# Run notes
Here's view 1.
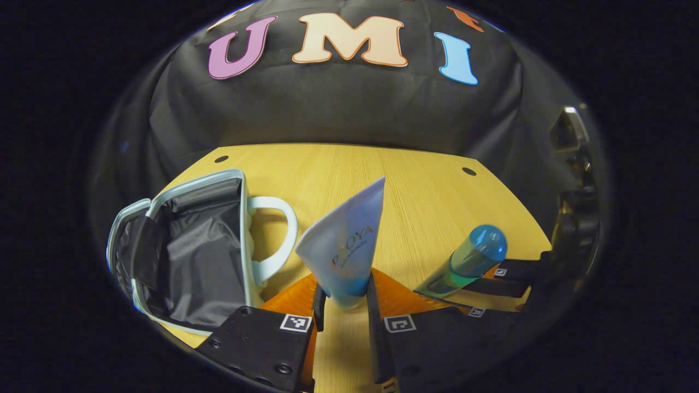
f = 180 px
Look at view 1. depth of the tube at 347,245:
80 mm
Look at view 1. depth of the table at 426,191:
367 mm
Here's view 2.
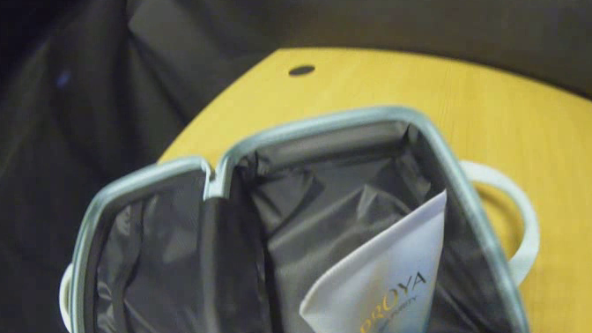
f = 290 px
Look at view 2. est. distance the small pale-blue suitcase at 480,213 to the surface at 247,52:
757 mm
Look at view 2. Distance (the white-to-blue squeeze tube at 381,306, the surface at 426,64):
579 mm
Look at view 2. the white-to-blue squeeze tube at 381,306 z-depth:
68 mm
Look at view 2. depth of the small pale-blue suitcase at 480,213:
177 mm
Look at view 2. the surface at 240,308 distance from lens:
197 mm
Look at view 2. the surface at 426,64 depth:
511 mm
